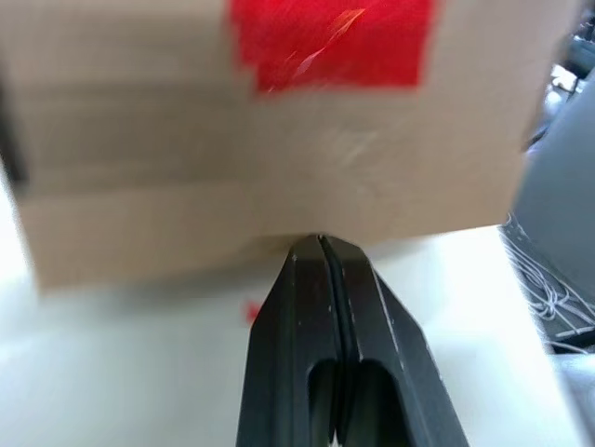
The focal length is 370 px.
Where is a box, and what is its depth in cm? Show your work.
Location: (389, 174)
Opposite edges: (16, 143), (524, 143)
Size in the image = 524 - 16 = 508 px
Real size ≈ 11.9 cm
Depth = focal length × real size / size in the image = 370 × 11.9 / 508 = 8.7 cm
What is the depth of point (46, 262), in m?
0.078
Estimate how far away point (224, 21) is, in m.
0.067
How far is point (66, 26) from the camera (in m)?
0.060
